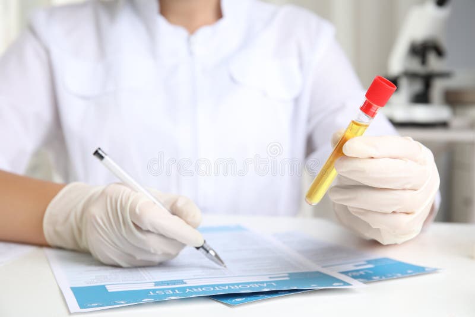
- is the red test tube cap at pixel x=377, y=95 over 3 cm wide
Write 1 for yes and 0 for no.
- 0
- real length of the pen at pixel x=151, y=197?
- About 13 cm.
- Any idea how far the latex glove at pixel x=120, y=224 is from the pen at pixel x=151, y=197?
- roughly 3 cm
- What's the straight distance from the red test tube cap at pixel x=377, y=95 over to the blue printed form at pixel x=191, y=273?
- About 19 cm apart.
